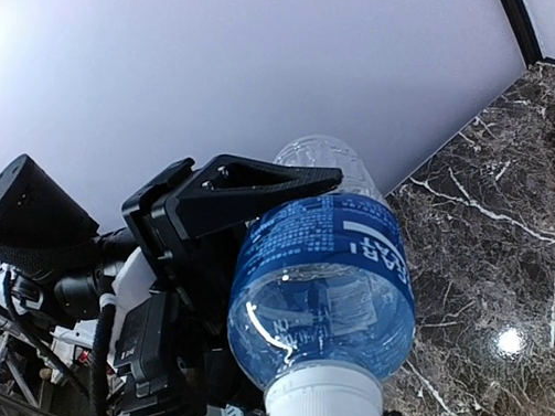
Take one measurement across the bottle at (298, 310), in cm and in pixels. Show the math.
True span ≈ 6.0 cm
Edge pixels: (231, 302), (414, 326)
Span in pixels = sqrt((414 - 231)^2 + (326 - 302)^2) = 185 px
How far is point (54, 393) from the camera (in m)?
2.866
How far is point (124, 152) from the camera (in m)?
0.488
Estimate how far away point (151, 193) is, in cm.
17.3
